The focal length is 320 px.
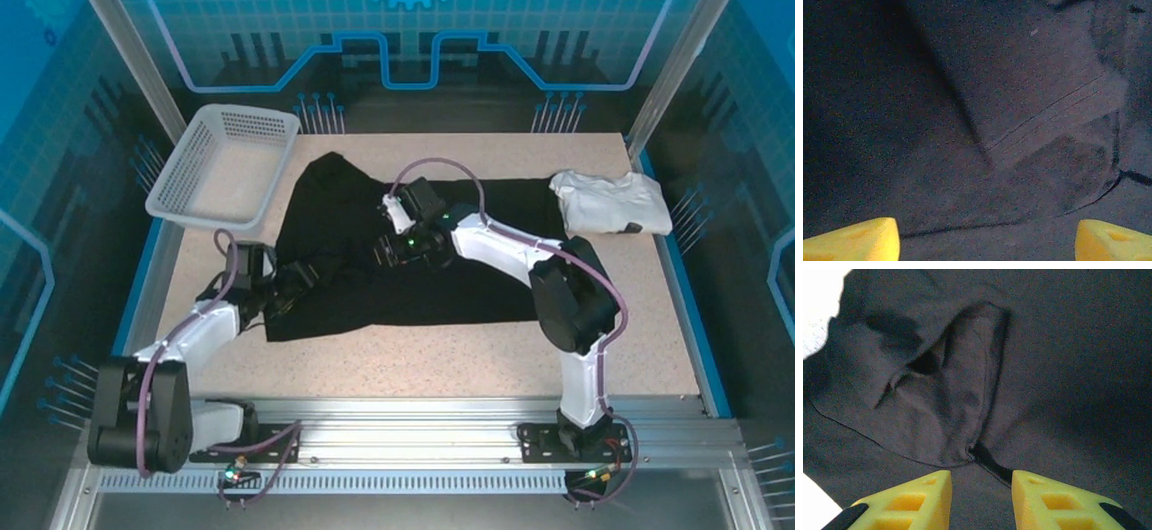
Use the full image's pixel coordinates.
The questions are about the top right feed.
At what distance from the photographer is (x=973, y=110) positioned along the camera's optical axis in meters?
0.139

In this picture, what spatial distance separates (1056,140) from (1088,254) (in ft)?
0.339

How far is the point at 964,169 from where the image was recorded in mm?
148

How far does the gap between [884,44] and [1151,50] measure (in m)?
0.219

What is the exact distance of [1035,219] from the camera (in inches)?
7.15

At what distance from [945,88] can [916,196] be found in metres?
0.047

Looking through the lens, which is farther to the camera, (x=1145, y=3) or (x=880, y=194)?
(x=1145, y=3)

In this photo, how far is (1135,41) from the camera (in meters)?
0.230

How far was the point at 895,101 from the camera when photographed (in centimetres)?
12.4

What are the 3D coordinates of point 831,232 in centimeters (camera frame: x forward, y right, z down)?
(8.1, -3.7, 2.6)

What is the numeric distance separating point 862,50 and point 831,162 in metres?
0.042

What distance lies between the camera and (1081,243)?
90mm

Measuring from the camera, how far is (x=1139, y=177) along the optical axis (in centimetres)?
25.6

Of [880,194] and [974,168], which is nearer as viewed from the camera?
[880,194]

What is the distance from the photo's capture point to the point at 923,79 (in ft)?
0.425

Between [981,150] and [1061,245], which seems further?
[1061,245]

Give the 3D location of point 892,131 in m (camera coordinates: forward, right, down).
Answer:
(0.125, -0.033, 0.000)
